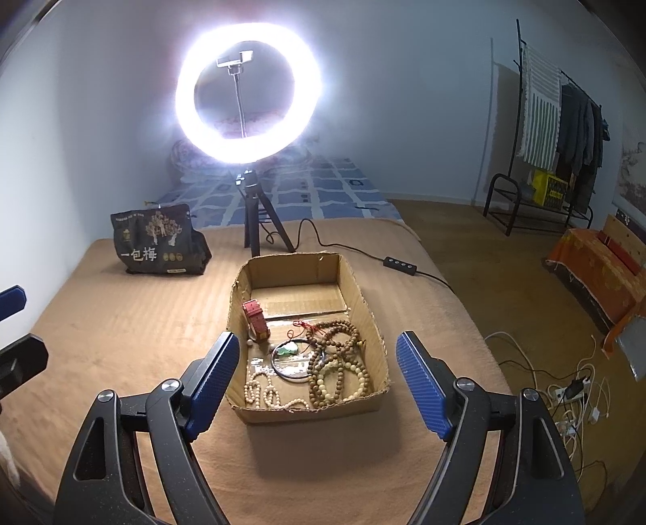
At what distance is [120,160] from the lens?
65.5 centimetres

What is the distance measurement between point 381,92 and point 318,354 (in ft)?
5.45

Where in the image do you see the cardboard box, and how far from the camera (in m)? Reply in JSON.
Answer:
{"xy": [361, 303], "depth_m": 0.333}

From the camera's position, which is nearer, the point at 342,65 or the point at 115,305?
the point at 115,305

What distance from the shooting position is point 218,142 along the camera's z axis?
0.38 metres

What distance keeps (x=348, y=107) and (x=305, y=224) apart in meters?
1.19

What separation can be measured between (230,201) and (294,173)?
0.42m

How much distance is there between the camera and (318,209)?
0.77 metres

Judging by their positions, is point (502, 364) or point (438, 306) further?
point (502, 364)

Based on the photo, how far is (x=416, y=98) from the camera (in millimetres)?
1316

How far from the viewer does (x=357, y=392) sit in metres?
0.26

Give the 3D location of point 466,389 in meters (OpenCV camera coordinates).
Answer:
(0.051, 0.042, 0.067)

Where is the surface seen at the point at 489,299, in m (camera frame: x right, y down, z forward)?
(0.744, 0.133, 0.881)

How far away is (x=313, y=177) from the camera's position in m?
1.09

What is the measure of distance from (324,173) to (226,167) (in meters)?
0.49

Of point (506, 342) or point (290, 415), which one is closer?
point (290, 415)

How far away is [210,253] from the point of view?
1.698 feet

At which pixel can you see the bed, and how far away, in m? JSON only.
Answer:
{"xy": [121, 323], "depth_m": 0.347}

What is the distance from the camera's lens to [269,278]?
0.43m
